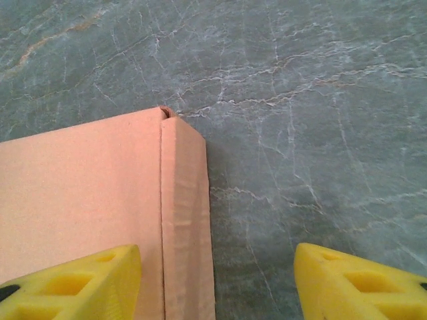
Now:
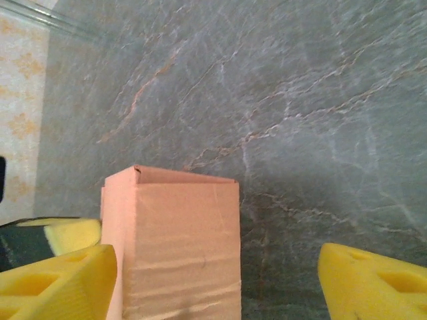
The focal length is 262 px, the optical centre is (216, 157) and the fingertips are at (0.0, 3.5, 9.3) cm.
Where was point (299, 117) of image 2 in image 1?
[232, 102]
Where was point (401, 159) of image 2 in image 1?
[312, 148]
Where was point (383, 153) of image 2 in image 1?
[299, 142]
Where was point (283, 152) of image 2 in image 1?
[212, 133]
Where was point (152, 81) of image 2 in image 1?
[60, 36]
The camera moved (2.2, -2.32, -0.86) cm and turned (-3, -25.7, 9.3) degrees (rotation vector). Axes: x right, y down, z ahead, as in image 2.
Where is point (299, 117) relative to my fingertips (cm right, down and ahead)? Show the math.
Same point in image 1: (232, 102)
Lens distortion: small
With the camera's turn undone = (232, 102) rotated by (3, 25.7, -9.3) degrees = (350, 66)
Shift in x = 350 - 299 = 51 px
Pixels from centre = 350 - 216 = 134 px
Depth = (focal length * move right - pixels from centre * move ahead) / shift = (262 * 2.2 - 134 * (-0.86)) / 51 = (576.4 - (-115.24)) / 51 = 691.64 / 51 = 13.6 cm
Right of the camera = (x - centre x) * depth / focal length = (299 - 216) * 13.6 / 262 = 4.3 cm
Down from the camera = (y - centre y) * depth / focal length = (117 - 157) * 13.6 / 262 = -2.1 cm
Offset = (right, down, depth) - fingertips = (4.3, -2.1, 13.6) - (0.0, 3.5, 9.3) = (4.3, -5.6, 4.3) cm
Between the fingers? no
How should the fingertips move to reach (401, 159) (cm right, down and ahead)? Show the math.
Same point in image 1: (312, 148)
Lens distortion: small
With the camera's turn undone = (312, 148) rotated by (3, 25.7, -9.3) degrees = (481, 96)
Shift in x = 481 - 401 = 80 px
Pixels from centre = 481 - 216 = 265 px
Depth = (focal length * move right - pixels from centre * move ahead) / shift = (262 * 2.2 - 265 * (-0.86)) / 80 = (576.4 - (-227.9)) / 80 = 804.3 / 80 = 10.1 cm
Right of the camera = (x - centre x) * depth / focal length = (401 - 216) * 10.1 / 262 = 7.1 cm
Down from the camera = (y - centre y) * depth / focal length = (159 - 157) * 10.1 / 262 = 0.1 cm
Offset = (right, down, depth) - fingertips = (7.1, 0.1, 10.1) - (0.0, 3.5, 9.3) = (7.1, -3.4, 0.8) cm
Between the fingers? no
